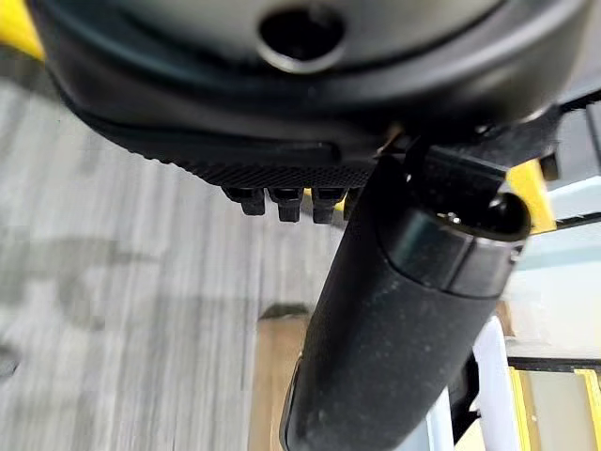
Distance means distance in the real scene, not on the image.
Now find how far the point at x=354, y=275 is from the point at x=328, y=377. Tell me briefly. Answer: Best guess: 1.2 inches.
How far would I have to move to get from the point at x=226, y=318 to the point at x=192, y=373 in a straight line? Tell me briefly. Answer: 5.4 inches or so.
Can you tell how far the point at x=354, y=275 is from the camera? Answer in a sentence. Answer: The camera is 2.7 inches from the point at x=354, y=275.
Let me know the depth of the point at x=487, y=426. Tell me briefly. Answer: Somewhere near 25.7 inches.
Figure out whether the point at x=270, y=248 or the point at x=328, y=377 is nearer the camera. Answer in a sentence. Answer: The closer one is the point at x=328, y=377.
